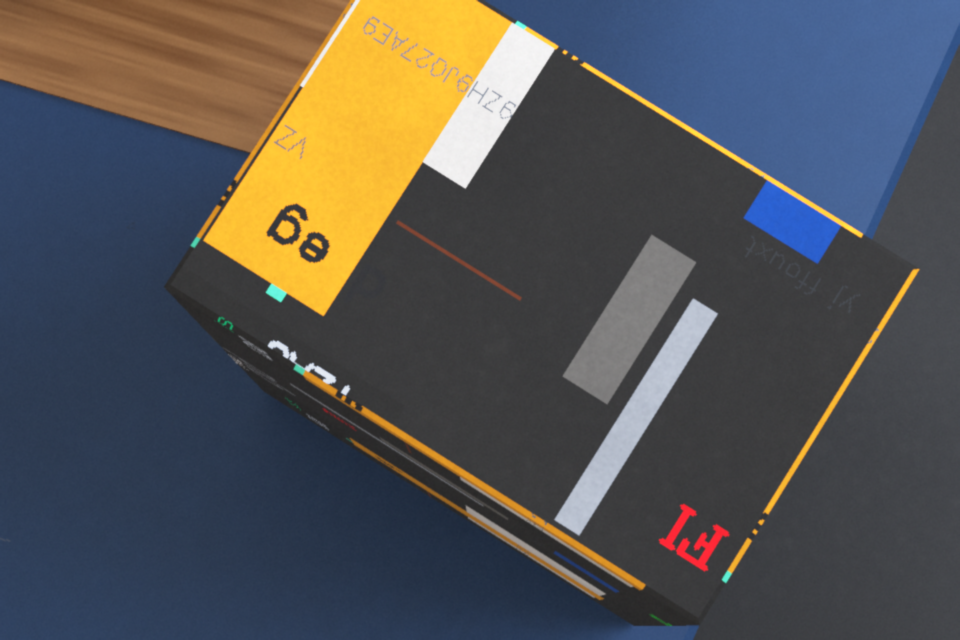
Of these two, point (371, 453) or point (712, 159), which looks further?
point (371, 453)

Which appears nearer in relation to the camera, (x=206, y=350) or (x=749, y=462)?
(x=749, y=462)

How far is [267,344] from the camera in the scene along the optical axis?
36.8 cm

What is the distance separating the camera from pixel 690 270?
0.369m

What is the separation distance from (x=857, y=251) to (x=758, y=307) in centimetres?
1.7

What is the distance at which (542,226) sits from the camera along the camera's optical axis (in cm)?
37.0

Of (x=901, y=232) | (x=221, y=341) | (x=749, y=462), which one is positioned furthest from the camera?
(x=901, y=232)

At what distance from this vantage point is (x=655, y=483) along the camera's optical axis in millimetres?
365

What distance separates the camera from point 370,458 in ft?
1.736

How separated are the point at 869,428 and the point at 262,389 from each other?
2.835ft

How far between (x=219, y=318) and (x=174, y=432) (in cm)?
17.0

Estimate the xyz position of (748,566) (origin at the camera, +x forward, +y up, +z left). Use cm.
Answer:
(134.3, -13.2, -14.3)

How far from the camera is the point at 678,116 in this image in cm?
54.3

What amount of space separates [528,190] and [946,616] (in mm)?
1014

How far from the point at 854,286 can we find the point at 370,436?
9.7 centimetres

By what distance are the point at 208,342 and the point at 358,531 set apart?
0.169ft

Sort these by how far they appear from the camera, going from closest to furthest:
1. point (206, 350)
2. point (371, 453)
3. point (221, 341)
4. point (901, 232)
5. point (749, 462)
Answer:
point (749, 462)
point (221, 341)
point (371, 453)
point (206, 350)
point (901, 232)

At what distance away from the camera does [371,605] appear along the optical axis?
1.740 ft

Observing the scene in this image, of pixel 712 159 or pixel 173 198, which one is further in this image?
pixel 173 198

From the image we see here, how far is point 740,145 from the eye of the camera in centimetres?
54.2

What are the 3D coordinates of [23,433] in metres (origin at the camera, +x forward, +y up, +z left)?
(0.535, -0.024, 0.097)

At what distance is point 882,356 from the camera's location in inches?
53.41

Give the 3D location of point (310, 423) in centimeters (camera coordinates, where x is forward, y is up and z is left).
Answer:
(53.5, -2.2, 3.6)
